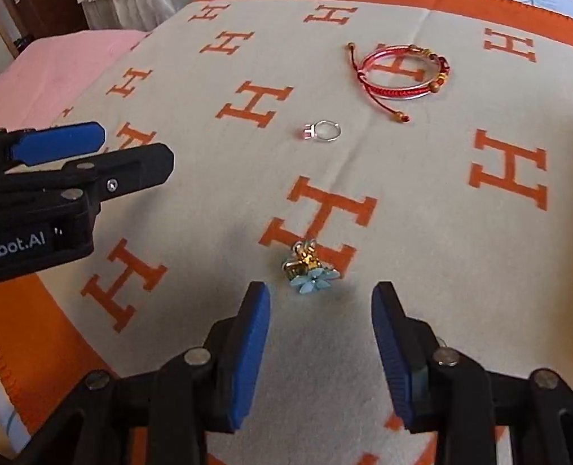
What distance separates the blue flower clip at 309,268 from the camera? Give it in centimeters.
roughly 14.2 centimeters
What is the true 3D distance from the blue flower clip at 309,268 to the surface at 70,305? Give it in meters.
roughly 0.151 meters
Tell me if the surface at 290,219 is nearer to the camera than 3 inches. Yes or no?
no
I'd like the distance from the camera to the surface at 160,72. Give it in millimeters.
roughly 300 millimeters
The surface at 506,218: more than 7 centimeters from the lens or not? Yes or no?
yes
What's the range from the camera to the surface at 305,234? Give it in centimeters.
roughly 16.6 centimeters
